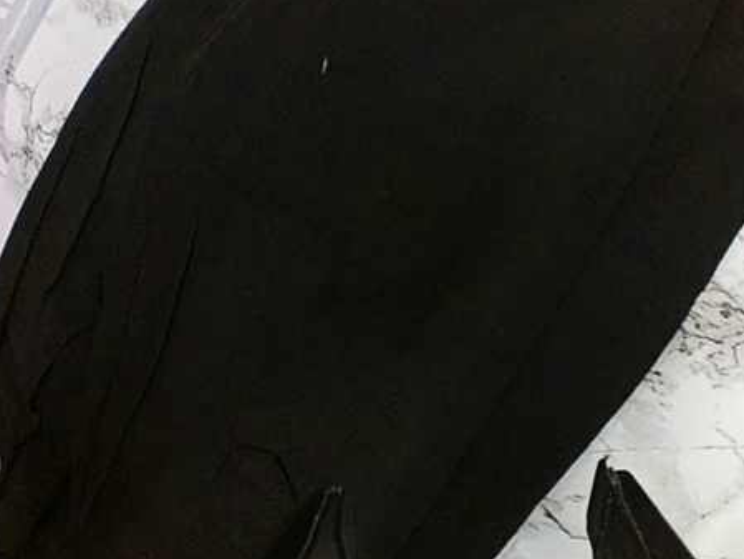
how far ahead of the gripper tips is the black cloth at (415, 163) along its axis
11.0 centimetres
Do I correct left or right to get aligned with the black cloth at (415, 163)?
left
